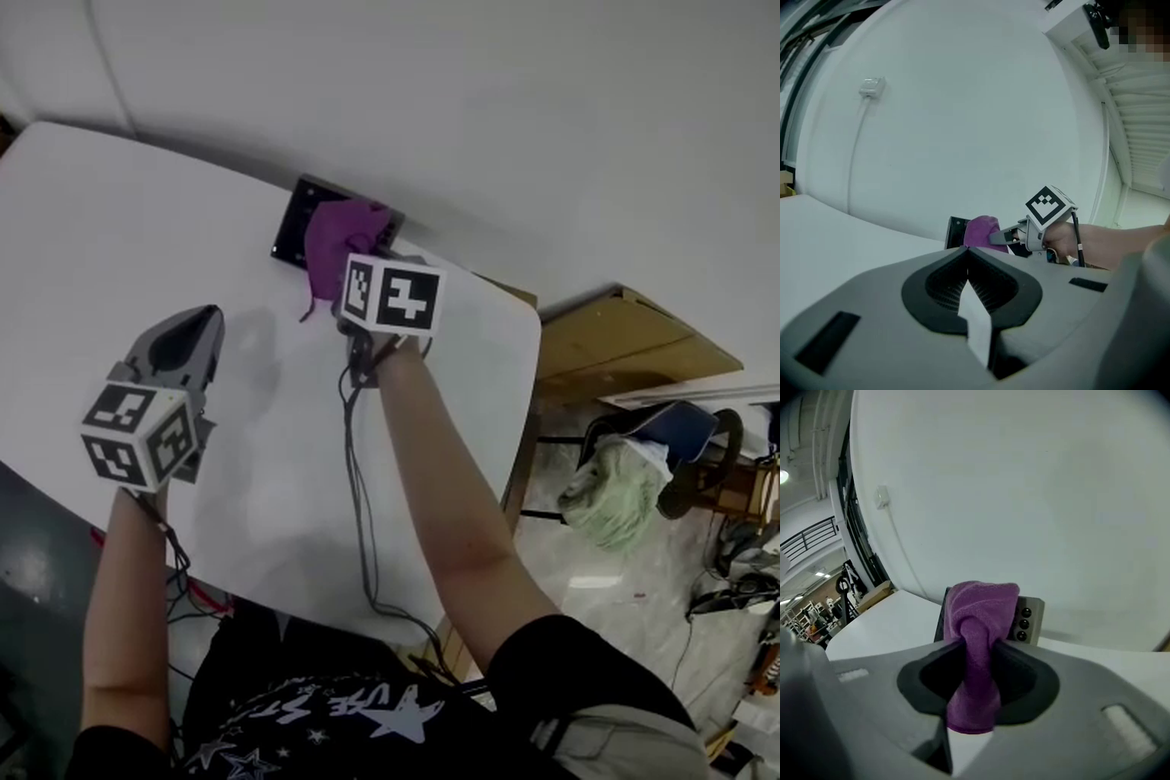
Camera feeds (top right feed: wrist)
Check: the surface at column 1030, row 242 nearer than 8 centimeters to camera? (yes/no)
No.
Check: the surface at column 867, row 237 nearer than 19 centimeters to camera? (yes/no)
No.
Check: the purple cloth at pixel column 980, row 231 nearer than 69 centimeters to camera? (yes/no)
Yes.
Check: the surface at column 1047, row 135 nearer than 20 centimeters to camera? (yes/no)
No.
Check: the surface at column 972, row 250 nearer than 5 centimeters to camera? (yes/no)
No.
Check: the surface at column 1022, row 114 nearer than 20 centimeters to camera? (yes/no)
No.
